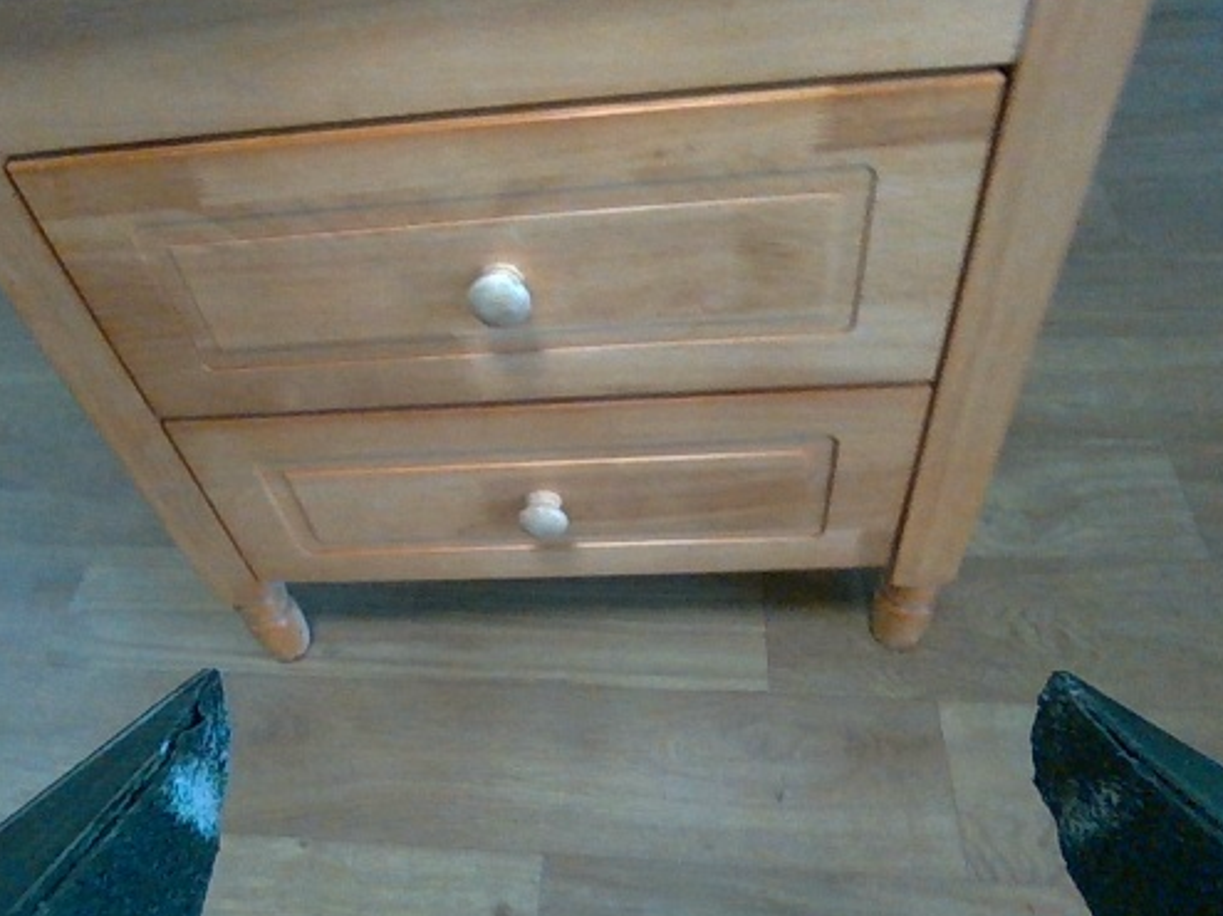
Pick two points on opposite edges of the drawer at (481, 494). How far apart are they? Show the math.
Actual size: about 37.5 cm
Edges: (217, 507), (910, 474)
Size in the image = sqrt((910 - 217)^2 + (507 - 474)^2) = 694 px
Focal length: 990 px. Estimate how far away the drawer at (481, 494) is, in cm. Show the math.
Distance from the camera = focal length * actual size / size in the image = 990 * 37.5 / 694 = 53.5 cm
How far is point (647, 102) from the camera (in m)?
0.354
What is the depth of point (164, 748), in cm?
8.4
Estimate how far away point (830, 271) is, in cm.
40.4
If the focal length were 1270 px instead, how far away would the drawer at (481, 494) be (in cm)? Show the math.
Distance from the camera = focal length * actual size / size in the image = 1270 * 37.5 / 694 = 68.6 cm
